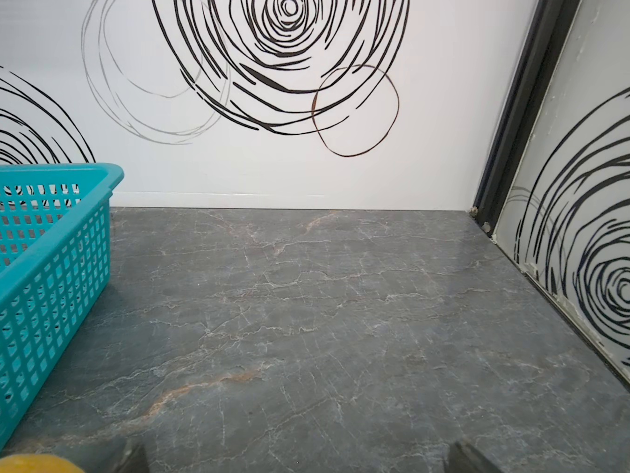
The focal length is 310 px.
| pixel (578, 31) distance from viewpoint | 37.8cm. |
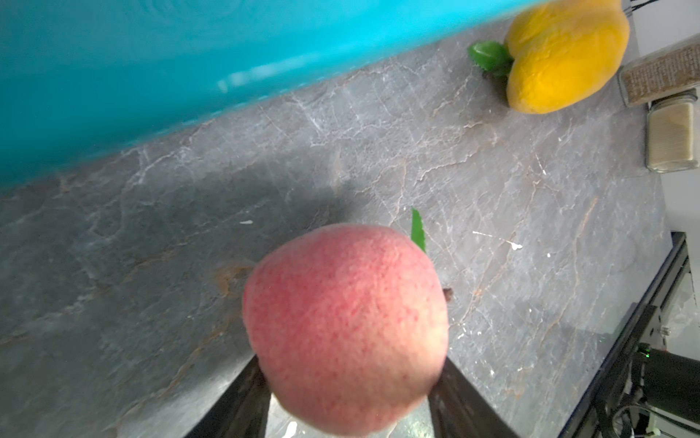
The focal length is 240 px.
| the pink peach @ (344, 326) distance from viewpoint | 7.4cm. |
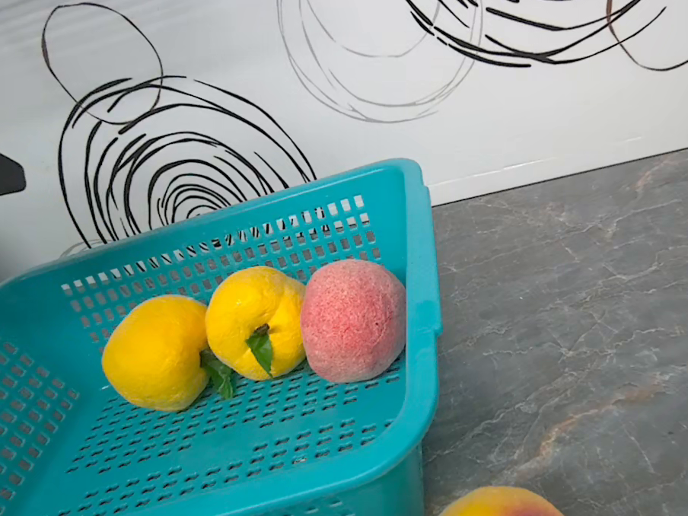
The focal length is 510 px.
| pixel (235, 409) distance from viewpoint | 40.3cm. |
